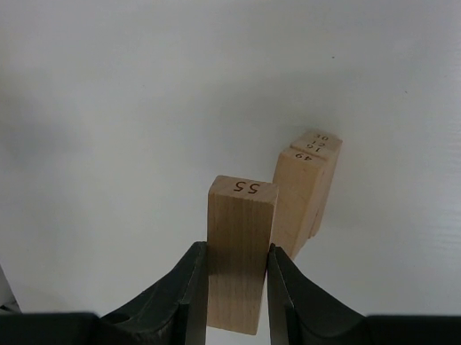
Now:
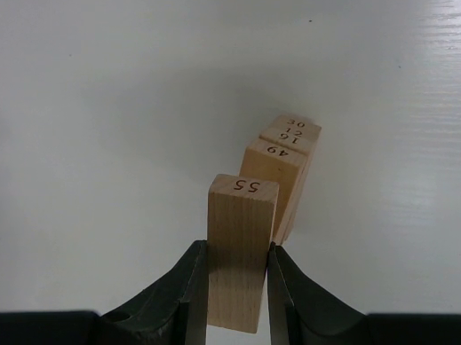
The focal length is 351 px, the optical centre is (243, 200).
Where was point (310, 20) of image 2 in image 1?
[333, 56]
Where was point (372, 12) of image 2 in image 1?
[382, 49]
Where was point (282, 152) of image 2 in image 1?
[306, 158]
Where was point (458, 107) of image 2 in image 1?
[456, 123]
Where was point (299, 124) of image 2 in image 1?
[324, 138]
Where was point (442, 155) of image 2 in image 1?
[445, 163]
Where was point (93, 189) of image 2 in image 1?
[154, 192]
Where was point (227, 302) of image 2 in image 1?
moved
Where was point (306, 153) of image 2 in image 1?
[326, 159]
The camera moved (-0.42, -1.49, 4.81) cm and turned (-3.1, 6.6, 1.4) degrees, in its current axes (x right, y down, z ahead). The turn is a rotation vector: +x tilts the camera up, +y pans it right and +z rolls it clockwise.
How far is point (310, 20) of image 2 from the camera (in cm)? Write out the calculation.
In image 1: (333, 56)
Lens distortion: small
Without the rotation = (333, 56) rotated by (3.1, -6.6, -1.4) degrees = (289, 35)
Parallax in x = 289 - 310 = -21 px
Pixels from centre = 289 - 243 = 46 px
Depth = (focal length × move right - pixels from centre × move ahead) / parallax = (351 × (-0.42) - 46 × 4.81) / (-21) = (-147.42 - 221.26) / (-21) = -368.68 / (-21) = 17.6 cm
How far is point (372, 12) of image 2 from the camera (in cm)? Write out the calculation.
In image 1: (382, 49)
Lens distortion: small
Without the rotation = (382, 49) rotated by (3.1, -6.6, -1.4) degrees = (336, 29)
Parallax in x = 336 - 372 = -36 px
Pixels from centre = 336 - 243 = 93 px
Depth = (focal length × move right - pixels from centre × move ahead) / parallax = (351 × (-0.42) - 93 × 4.81) / (-36) = (-147.42 - 447.33) / (-36) = -594.75 / (-36) = 16.5 cm
